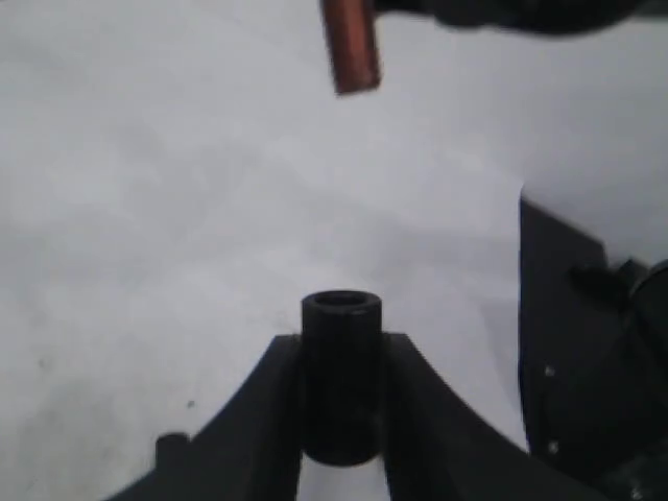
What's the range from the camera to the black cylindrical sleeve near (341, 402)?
10.3 centimeters
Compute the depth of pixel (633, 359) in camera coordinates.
34.6 centimeters
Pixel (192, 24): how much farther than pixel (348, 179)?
11.1 centimeters
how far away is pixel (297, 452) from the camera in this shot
10.5 centimeters
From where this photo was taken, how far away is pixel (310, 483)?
31.2 centimeters
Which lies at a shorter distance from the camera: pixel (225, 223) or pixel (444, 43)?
pixel (225, 223)
